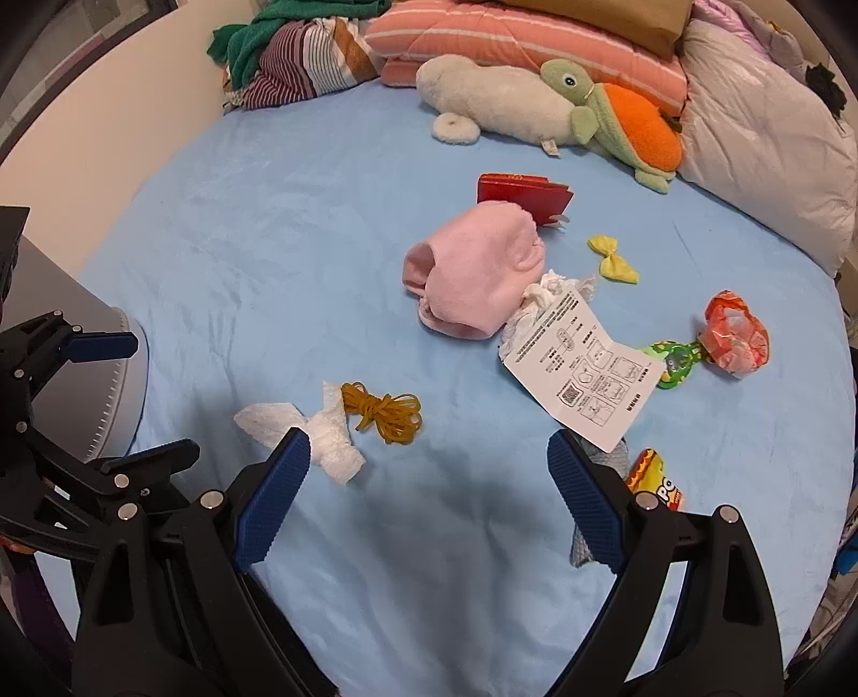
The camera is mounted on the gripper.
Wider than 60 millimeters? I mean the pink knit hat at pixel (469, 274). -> yes
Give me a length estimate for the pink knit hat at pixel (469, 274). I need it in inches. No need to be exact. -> 5 inches, roughly.
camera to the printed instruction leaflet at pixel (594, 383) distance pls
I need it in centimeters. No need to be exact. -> 25 centimeters, roughly.
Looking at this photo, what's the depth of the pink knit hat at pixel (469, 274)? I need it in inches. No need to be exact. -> About 9 inches.
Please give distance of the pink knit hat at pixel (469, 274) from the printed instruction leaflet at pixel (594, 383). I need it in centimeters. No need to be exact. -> Roughly 14 centimeters in a straight line.
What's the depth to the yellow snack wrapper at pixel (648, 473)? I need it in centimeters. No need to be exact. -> Roughly 21 centimeters.
